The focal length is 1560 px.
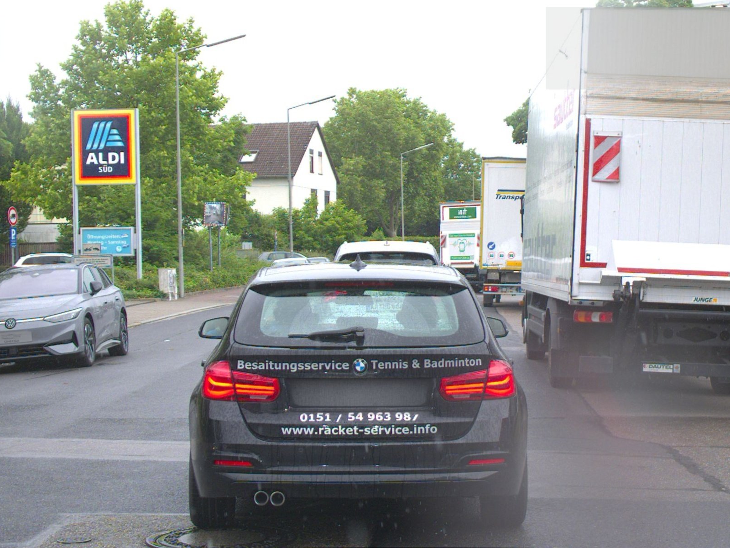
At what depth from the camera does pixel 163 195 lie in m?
59.7

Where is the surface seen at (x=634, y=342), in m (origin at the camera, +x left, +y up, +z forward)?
(-2.82, -0.71, 16.30)

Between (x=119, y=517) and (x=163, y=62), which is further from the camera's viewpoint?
(x=163, y=62)

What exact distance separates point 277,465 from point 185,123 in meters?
56.5

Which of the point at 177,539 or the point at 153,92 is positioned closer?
the point at 177,539

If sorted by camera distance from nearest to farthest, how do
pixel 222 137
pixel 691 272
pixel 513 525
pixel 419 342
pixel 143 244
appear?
pixel 513 525 → pixel 419 342 → pixel 691 272 → pixel 143 244 → pixel 222 137

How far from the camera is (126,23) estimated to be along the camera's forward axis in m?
63.6

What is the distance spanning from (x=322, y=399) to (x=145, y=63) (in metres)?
56.4

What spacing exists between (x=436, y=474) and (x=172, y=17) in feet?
189

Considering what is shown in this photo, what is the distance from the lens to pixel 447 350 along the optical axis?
7441 millimetres

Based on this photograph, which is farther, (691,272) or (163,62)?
(163,62)

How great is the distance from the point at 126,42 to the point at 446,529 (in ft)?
186

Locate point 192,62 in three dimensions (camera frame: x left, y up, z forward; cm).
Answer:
(672, 818, 6110)

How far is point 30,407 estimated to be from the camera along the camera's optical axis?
51.5 ft

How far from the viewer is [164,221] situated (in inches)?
2313

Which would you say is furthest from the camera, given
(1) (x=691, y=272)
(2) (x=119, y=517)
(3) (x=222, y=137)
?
(3) (x=222, y=137)

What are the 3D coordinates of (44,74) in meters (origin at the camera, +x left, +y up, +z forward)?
(12.72, 7.84, 62.14)

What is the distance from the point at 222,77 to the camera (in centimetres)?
6471

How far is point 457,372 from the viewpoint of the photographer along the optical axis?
24.2ft

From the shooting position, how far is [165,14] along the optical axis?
208 feet

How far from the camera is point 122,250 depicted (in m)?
51.9

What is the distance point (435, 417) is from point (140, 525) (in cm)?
203

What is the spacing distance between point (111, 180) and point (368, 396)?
45381 millimetres
